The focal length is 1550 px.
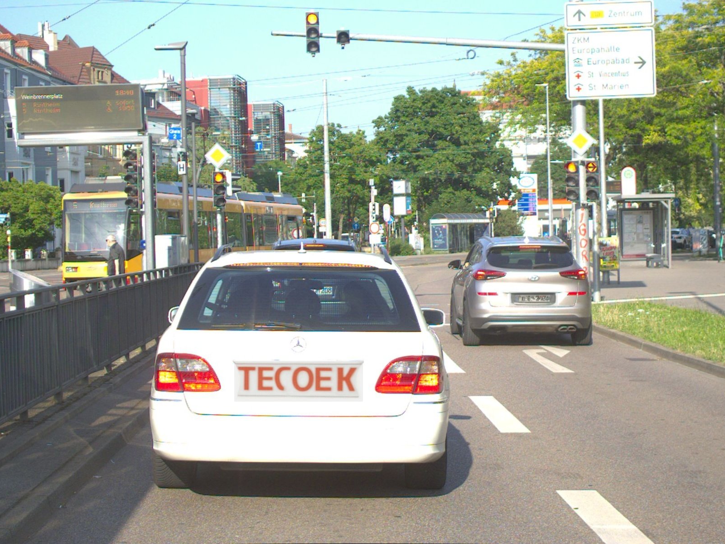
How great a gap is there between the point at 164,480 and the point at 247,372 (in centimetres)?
114

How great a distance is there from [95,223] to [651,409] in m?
33.7

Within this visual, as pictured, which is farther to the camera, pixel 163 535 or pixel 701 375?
pixel 701 375

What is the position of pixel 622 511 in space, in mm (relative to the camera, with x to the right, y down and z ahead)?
(1501, 1370, 8968)

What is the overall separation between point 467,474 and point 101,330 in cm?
500

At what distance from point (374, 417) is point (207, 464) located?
3.05 feet

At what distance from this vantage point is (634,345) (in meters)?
23.6

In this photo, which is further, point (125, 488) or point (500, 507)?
point (125, 488)

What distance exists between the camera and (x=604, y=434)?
1269 centimetres

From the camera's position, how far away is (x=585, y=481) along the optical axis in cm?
1027

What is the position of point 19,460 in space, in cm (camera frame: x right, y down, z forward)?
(-215, 118, 975)

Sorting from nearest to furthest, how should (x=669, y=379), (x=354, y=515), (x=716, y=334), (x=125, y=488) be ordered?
(x=354, y=515) → (x=125, y=488) → (x=669, y=379) → (x=716, y=334)

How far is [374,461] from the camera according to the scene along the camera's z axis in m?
8.35

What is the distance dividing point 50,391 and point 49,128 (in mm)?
8979

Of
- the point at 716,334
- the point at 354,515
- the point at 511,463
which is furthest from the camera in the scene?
the point at 716,334

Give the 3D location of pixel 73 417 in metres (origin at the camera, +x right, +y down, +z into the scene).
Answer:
(-2.23, 1.12, 11.98)

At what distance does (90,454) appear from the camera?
10364 mm

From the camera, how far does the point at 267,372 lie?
9110 millimetres

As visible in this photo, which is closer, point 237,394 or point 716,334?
point 237,394

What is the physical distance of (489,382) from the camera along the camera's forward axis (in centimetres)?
1743

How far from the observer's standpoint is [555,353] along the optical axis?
859 inches

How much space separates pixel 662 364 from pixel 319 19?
521 inches

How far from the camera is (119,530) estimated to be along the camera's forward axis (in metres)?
8.31
